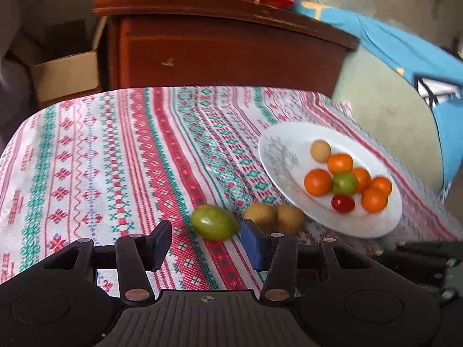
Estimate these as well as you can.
Is the green oval fruit at pixel column 211, row 221 less broad than 80mm? (yes/no)
yes
The cardboard box at pixel column 67, row 77 stays put; if you carried the white plate at pixel column 284, row 145 there, would you move it right or left across the image?
left
The location of the green oval fruit at pixel column 211, row 221: how do I move the cardboard box at pixel column 67, row 77 there, using the camera's left/right, up/down and forward/back? Answer in mm. Positive means right and down and forward.
249, 198, -170
right or left: where does the tan round fruit at pixel column 263, row 214 have to go to get to the cardboard box at pixel column 67, row 77?
left
Answer down or up: on screen, which way is the tan round fruit at pixel column 263, row 214 from the cardboard box at pixel column 67, row 77?
down
Depth from the camera, the cardboard box at pixel column 67, row 77 as reference: is the tan round fruit at pixel column 263, row 214 farther or closer?
closer
